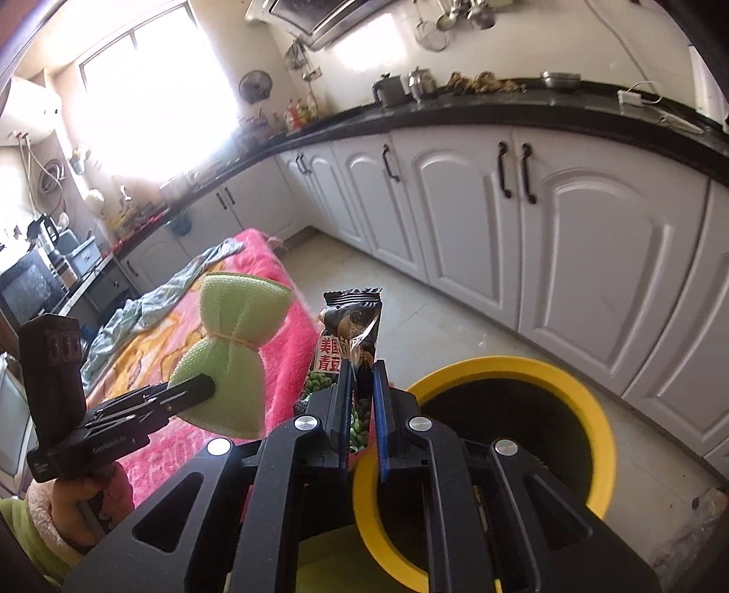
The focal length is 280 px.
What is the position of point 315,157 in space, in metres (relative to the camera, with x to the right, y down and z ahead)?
(-0.218, -0.673, 1.190)

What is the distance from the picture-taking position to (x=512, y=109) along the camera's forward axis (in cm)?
35.4

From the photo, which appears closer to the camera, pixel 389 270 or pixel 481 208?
pixel 481 208

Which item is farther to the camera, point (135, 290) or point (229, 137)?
point (229, 137)

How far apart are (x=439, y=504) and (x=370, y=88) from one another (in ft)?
5.856

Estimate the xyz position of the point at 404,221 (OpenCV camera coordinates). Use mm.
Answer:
(147, -273, 940)

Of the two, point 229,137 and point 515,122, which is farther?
point 229,137

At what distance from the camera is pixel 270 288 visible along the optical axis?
0.207 metres

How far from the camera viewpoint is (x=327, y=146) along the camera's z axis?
1026mm

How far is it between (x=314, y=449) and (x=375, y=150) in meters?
0.898

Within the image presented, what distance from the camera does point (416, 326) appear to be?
106.7 centimetres

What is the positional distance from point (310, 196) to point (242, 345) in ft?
5.069

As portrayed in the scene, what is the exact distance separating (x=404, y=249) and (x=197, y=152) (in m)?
1.886

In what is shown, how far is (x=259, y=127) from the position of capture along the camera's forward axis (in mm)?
1841

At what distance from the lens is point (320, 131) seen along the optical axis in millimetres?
978

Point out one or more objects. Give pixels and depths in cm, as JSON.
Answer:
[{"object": "black countertop", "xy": [456, 117], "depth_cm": 46.9}, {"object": "yellow-rimmed bin", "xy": [588, 397], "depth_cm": 20.9}, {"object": "green pea snack wrapper", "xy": [351, 338], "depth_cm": 13.5}]

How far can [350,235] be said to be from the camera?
1446 millimetres

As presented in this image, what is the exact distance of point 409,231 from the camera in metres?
0.955
